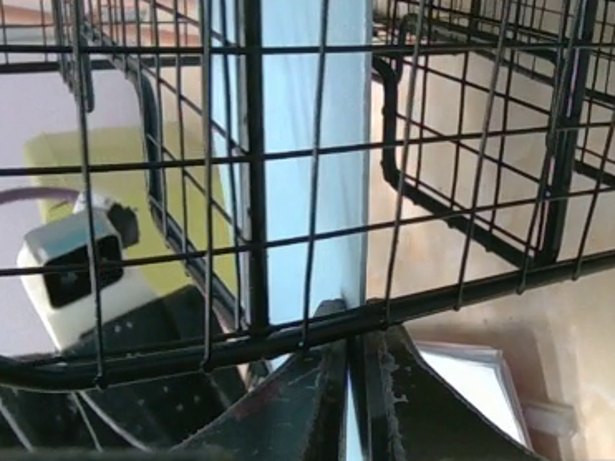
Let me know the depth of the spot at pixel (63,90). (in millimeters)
1135 millimeters.
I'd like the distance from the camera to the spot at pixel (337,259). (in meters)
0.135 meters.
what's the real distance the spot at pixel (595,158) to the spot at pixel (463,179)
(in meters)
0.107 meters.
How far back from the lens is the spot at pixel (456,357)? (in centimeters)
40.1 centimeters.
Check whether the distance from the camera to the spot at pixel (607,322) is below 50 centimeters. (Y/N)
Y.
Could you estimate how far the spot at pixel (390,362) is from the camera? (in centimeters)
10.4 centimeters.
